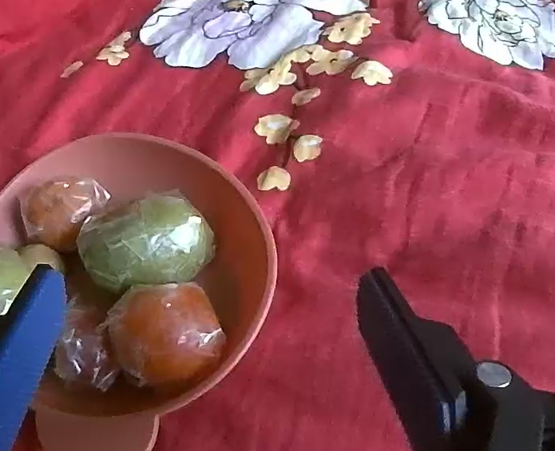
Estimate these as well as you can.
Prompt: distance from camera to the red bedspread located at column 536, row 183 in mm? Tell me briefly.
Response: The red bedspread located at column 536, row 183 is at a depth of 203 mm.

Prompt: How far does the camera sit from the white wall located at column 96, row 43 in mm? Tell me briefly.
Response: I can't answer that: there isn't a white wall in the photo.

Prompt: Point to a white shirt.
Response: The camera can't see the white shirt from here.

